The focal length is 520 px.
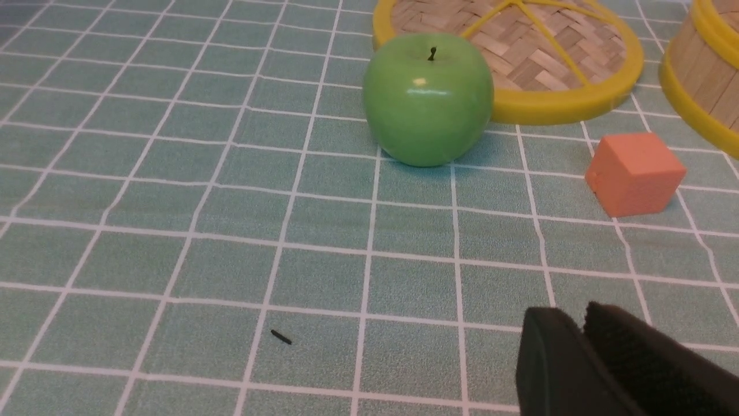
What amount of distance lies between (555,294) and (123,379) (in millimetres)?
213

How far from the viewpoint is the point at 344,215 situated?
11.92 inches

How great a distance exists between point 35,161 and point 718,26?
0.453 meters

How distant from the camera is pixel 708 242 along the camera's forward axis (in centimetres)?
31.6

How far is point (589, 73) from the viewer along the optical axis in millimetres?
395

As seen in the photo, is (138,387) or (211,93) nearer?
(138,387)

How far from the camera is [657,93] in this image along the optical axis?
422 millimetres

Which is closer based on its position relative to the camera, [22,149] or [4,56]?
[22,149]

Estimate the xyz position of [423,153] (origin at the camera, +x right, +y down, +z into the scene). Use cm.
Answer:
(3.0, -3.7, 31.4)

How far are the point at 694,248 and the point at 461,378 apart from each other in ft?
0.576

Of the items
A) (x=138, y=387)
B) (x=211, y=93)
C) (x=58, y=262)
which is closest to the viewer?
(x=138, y=387)

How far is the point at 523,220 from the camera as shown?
0.314m

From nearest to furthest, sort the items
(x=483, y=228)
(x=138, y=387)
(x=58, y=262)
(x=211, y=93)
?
(x=138, y=387) → (x=58, y=262) → (x=483, y=228) → (x=211, y=93)

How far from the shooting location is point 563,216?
31.9cm

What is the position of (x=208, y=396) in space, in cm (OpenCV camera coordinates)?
(-7.0, 7.7, 22.4)

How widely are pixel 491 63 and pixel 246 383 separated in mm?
281

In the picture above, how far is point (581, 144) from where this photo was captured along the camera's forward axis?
0.371 meters

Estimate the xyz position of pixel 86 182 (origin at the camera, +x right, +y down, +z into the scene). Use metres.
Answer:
(-0.165, -0.019, 0.302)

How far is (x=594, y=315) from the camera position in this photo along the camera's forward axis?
0.111 meters

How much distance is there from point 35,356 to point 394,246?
176 mm

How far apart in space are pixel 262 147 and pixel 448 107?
124mm

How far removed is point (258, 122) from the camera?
35.5 centimetres

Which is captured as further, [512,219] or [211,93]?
[211,93]
